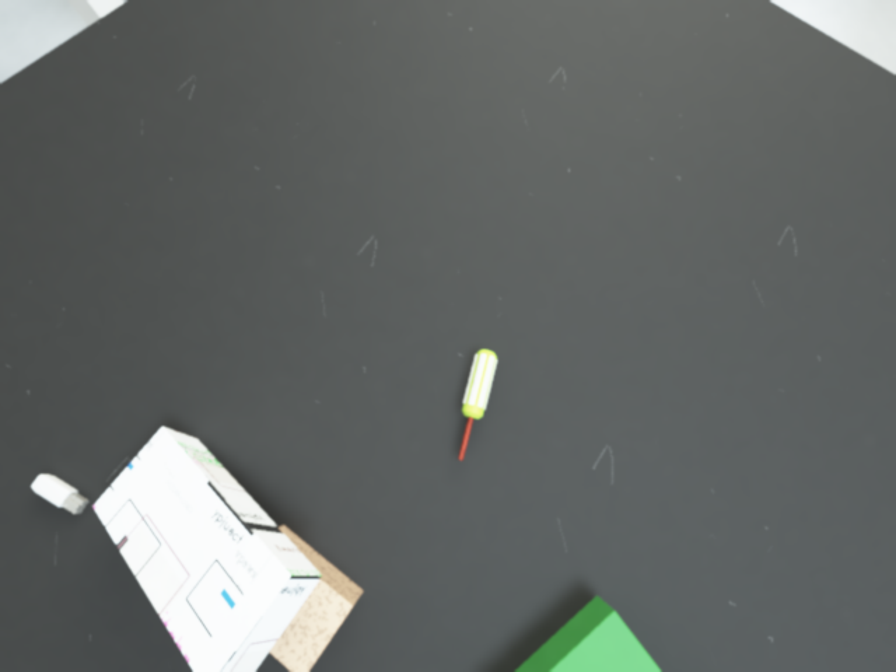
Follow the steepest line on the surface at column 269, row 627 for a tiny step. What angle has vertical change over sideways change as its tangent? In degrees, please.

about 69°

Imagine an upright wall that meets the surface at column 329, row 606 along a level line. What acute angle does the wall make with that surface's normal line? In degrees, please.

about 0°

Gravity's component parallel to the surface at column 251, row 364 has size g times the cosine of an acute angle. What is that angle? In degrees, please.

about 90°

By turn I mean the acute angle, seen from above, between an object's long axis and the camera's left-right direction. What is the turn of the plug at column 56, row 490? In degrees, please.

about 27°

